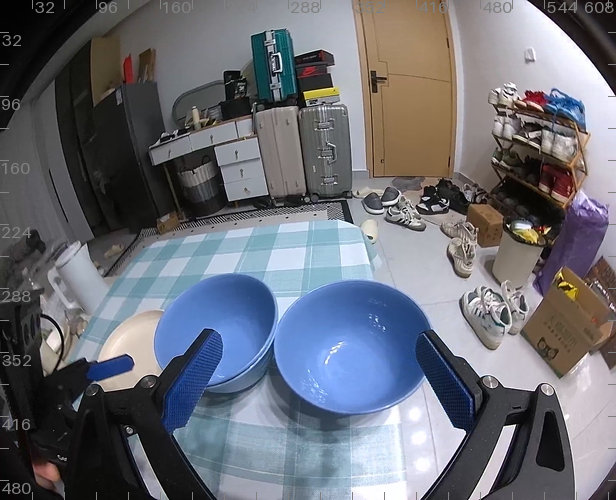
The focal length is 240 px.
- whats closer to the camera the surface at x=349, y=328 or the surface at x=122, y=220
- the surface at x=349, y=328
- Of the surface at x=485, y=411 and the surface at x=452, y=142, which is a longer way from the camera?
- the surface at x=452, y=142
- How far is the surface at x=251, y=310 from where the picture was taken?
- about 0.36 m
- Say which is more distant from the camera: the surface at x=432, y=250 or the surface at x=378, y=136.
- the surface at x=378, y=136
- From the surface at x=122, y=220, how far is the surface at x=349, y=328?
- about 2.98 m
